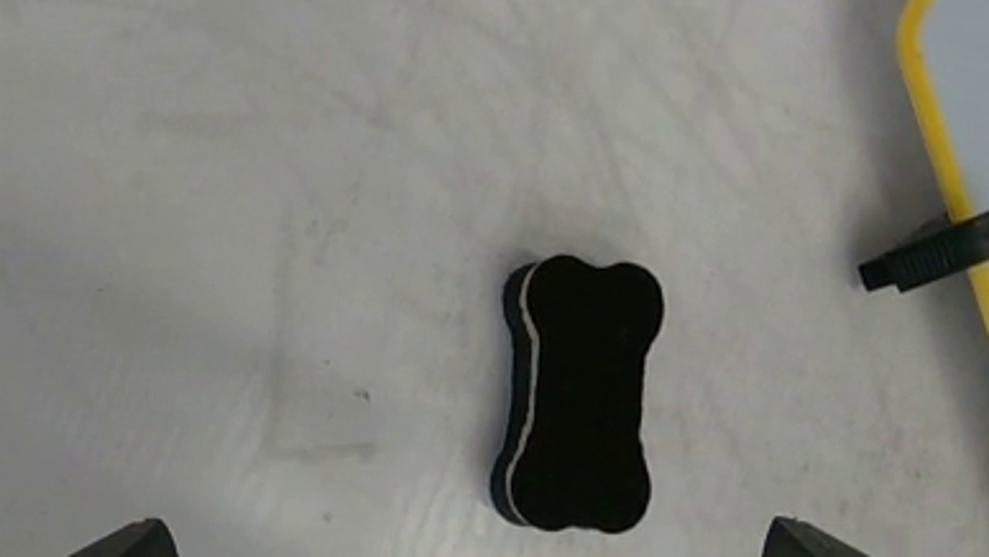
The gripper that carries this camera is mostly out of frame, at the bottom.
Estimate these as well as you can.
Q1. Report the depth value at the small black eraser block @ (583, 320). Measure in cm. Digits only.
A1. 26.1

Q2. Please report the left/right offset of the small black eraser block @ (583, 320) from the gripper. Measure in cm. Digits only. Positive means right.
A2. 2.9

